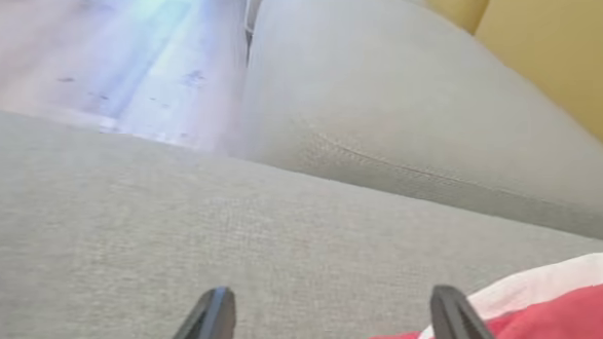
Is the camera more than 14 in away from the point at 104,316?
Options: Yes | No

No

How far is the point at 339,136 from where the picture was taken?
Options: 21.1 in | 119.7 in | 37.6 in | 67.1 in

21.1 in

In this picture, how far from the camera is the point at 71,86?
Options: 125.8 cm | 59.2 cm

125.8 cm

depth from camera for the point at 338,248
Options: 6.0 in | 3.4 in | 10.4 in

10.4 in

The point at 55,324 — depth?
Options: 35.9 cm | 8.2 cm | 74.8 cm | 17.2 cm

17.2 cm

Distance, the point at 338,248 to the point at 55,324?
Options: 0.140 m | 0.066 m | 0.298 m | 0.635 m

0.140 m

